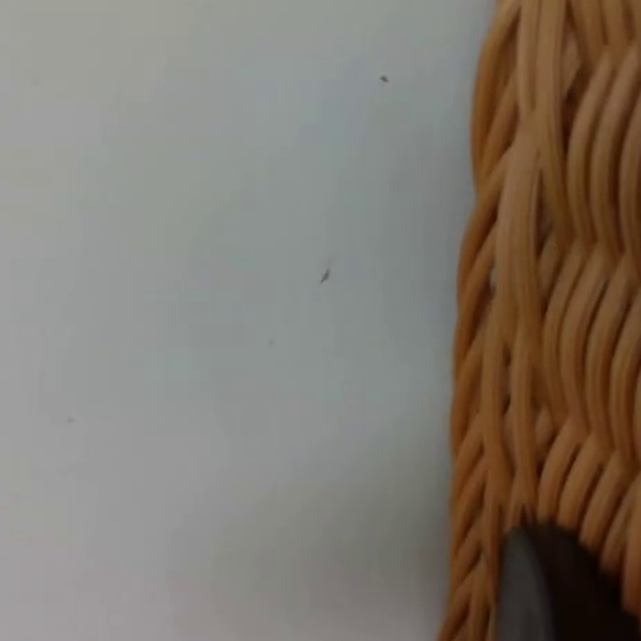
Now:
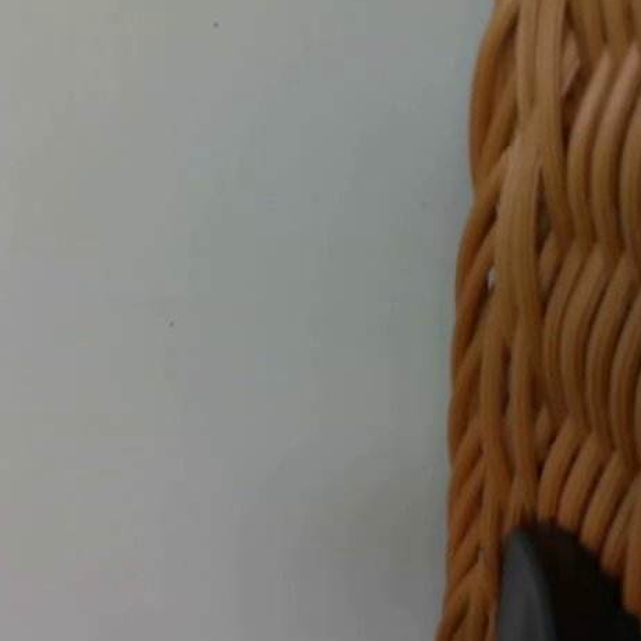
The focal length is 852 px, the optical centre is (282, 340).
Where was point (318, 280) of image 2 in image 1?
out of view
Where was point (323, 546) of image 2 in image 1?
out of view
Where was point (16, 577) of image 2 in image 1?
out of view
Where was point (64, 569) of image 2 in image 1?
out of view
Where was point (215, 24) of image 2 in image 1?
out of view
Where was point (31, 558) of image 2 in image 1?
out of view
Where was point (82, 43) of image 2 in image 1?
out of view
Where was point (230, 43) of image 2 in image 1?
out of view
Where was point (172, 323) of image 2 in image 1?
out of view
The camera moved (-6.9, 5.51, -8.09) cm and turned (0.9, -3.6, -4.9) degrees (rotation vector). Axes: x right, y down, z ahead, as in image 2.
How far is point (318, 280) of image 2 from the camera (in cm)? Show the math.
Same point in image 1: out of view, so can't triangulate
Depth ≈ 23.7 cm
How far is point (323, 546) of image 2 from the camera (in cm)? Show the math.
Same point in image 1: out of view, so can't triangulate
Depth ≈ 26.0 cm
